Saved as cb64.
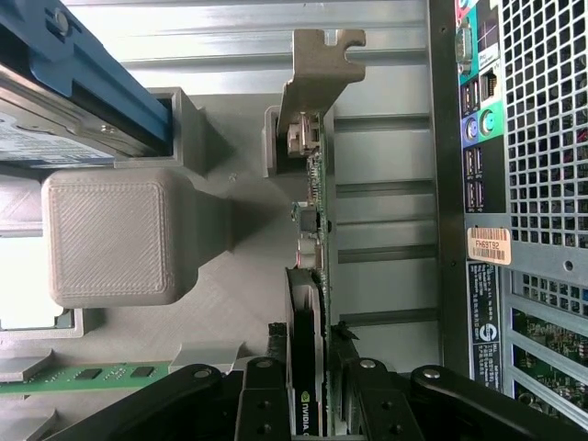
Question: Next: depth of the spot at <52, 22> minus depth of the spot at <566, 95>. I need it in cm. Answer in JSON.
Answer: {"answer_cm": -4.8}

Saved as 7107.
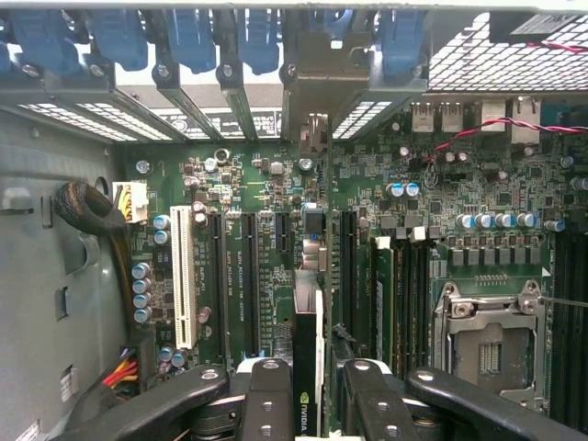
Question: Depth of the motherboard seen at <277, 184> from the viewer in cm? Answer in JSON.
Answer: {"answer_cm": 22.6}

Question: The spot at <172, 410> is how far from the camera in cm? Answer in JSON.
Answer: {"answer_cm": 8.4}

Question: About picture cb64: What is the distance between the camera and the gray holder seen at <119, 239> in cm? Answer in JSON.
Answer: {"answer_cm": 7.2}

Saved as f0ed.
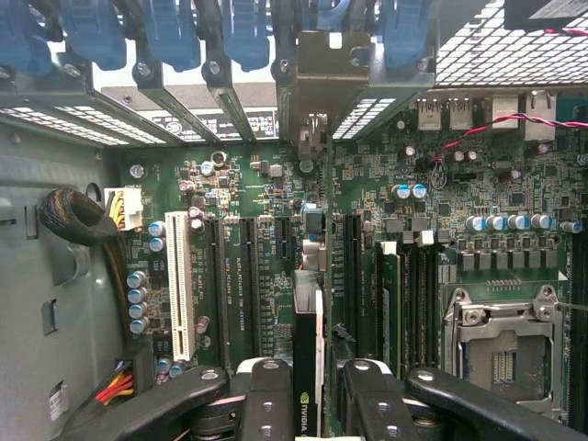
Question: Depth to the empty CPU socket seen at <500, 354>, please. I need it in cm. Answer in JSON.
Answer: {"answer_cm": 22.4}

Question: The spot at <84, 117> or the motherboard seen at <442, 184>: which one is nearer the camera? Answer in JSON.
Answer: {"answer": "spot at <84, 117>"}

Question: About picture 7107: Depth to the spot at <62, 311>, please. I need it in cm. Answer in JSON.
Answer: {"answer_cm": 16.7}

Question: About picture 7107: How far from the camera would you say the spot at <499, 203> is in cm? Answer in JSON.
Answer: {"answer_cm": 23.3}

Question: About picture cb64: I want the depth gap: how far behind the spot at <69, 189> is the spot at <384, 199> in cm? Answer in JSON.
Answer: {"answer_cm": 14.9}

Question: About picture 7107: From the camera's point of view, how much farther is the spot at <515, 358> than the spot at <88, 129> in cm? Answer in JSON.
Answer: {"answer_cm": 6.9}

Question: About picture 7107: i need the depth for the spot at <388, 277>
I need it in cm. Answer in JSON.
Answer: {"answer_cm": 20.7}

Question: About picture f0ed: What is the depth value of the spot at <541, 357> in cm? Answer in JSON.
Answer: {"answer_cm": 22.6}

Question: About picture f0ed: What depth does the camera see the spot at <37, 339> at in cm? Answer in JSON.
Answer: {"answer_cm": 15.0}

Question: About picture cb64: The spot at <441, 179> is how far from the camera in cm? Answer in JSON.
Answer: {"answer_cm": 20.5}

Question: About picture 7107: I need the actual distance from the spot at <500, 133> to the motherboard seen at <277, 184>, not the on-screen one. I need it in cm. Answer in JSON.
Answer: {"answer_cm": 13.5}

